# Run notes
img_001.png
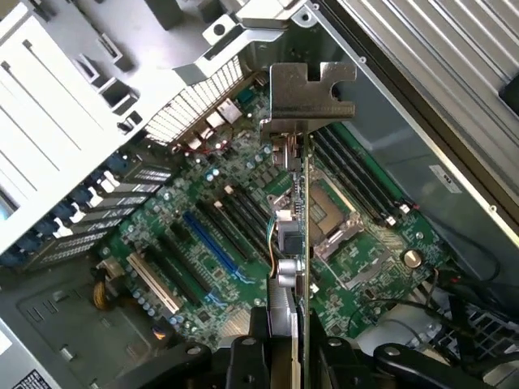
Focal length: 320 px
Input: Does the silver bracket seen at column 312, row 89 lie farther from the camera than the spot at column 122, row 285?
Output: no
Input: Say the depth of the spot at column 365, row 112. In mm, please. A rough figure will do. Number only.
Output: 296
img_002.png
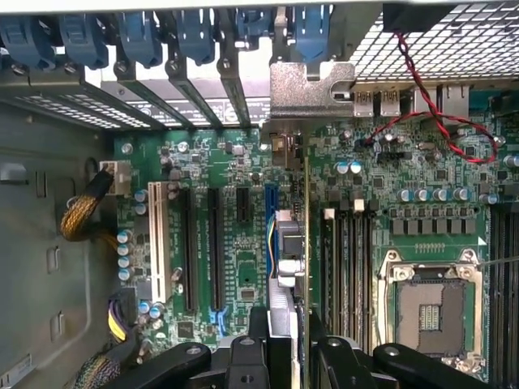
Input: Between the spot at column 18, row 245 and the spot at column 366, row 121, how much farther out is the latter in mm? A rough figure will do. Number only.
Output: 76
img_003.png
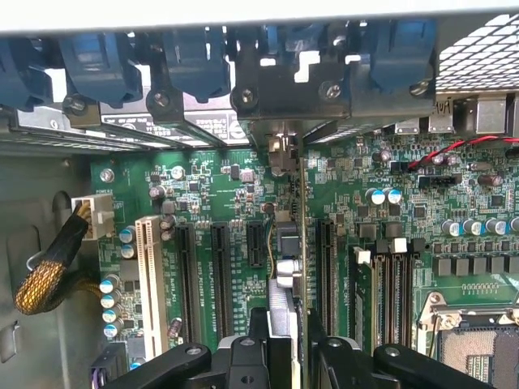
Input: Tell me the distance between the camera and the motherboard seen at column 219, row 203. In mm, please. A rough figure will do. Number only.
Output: 189
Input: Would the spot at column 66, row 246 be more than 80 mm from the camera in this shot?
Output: yes
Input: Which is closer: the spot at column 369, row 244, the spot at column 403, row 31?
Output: spot at column 403, row 31
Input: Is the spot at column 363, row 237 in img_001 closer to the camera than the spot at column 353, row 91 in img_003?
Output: no
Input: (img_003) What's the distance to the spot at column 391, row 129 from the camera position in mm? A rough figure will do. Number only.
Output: 175
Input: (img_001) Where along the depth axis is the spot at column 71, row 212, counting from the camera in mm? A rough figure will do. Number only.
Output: 266
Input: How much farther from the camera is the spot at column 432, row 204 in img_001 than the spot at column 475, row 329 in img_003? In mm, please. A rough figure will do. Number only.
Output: 126
